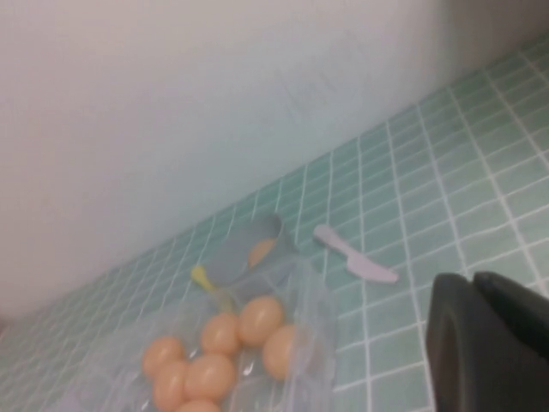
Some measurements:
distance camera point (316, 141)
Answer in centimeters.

About 79.4 centimeters from the camera.

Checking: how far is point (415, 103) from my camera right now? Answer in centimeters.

I'd estimate 73.7 centimeters.

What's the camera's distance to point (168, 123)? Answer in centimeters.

It's about 80.0 centimeters away.

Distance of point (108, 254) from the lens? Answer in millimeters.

That's 1005 millimeters.

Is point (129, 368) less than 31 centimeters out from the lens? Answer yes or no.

no

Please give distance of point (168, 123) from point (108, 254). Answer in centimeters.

roughly 33.8 centimeters

